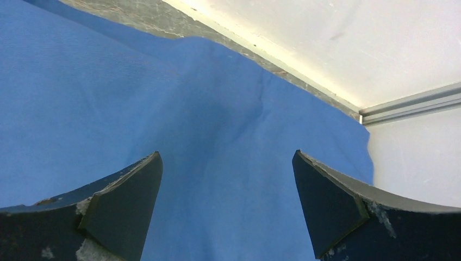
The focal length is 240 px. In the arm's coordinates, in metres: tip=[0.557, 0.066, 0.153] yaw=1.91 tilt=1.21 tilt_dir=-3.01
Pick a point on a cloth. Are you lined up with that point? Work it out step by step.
Cloth: pixel (117, 93)
Where the gripper would land, going straight down: (170, 173)
Offset right in the image ~ -0.062 m
Offset up in the image ~ 0.081 m
Image right, in the arm's axes = (cos(yaw), sin(yaw)) = (cos(1.91), sin(1.91)) = (-0.333, 0.943)
Image up, in the arm's axes = (-sin(yaw), cos(yaw)) = (-0.943, -0.333)
Move = offset right * image right + offset up * image up = -0.062 * (-0.333, 0.943) + 0.081 * (-0.943, -0.333) = (-0.056, -0.085) m
Goal = tip + move = (0.557, 0.066) + (-0.056, -0.085) = (0.501, -0.019) m
Length of the move = sqrt((-0.056)**2 + (-0.085)**2) = 0.102 m
Lined up (within 0.02 m)? 0.102 >= 0.02, so no
